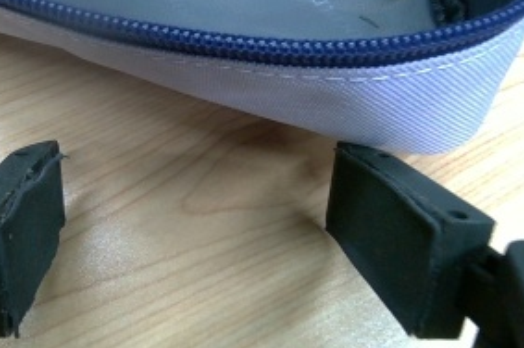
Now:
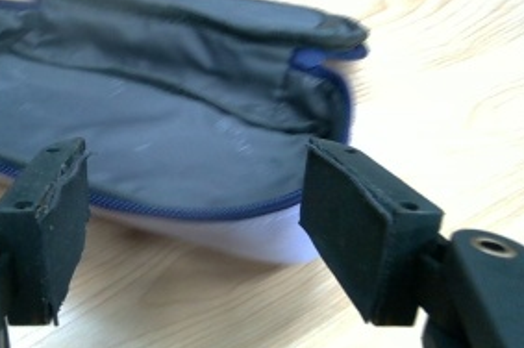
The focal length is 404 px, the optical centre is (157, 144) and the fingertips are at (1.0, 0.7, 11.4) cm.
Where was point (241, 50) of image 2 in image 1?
out of view
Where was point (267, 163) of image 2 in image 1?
[356, 24]
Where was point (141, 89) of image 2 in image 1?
out of view
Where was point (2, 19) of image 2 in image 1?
out of view
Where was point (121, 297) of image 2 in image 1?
[155, 198]
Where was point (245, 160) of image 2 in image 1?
[324, 17]
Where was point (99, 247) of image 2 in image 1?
[123, 129]
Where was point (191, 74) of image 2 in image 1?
out of view
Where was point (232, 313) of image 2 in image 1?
[311, 226]
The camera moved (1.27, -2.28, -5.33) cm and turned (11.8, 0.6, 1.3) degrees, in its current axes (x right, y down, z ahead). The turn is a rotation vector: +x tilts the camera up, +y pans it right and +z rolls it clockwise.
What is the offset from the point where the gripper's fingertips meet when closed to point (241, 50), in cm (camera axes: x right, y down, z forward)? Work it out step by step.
In image 1: out of view, so can't triangulate
Depth by eye: about 21.9 cm
Right of the camera = (x - centre x) * depth / focal length = (241 - 157) * 21.9 / 404 = 4.6 cm
Down from the camera = (y - centre y) * depth / focal length = (50 - 144) * 21.9 / 404 = -5.1 cm
From the fingertips = (right, down, depth) - fingertips = (4.6, -5.1, 21.9) - (1.0, 0.7, 11.4) = (3.6, -5.8, 10.5) cm
Between the fingers? no
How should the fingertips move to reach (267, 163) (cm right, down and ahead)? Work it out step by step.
In image 1: (356, 24)
Lens distortion: small
Corrected for the turn = (356, 24) rotated by (-11.8, -0.6, -1.3) degrees = (341, 107)
Shift in x = 341 - 267 = 74 px
Pixels from centre = 341 - 157 = 184 px
Depth = (focal length * move right - pixels from centre * move ahead) / shift = (404 * 1.27 - 184 * (-5.33)) / 74 = (513.08 - (-980.72)) / 74 = 1493.8 / 74 = 20.2 cm
Right of the camera = (x - centre x) * depth / focal length = (267 - 157) * 20.2 / 404 = 5.5 cm
Down from the camera = (y - centre y) * depth / focal length = (163 - 144) * 20.2 / 404 = 1.0 cm
From the fingertips = (right, down, depth) - fingertips = (5.5, 1.0, 20.2) - (1.0, 0.7, 11.4) = (4.5, 0.3, 8.8) cm
Between the fingers? no
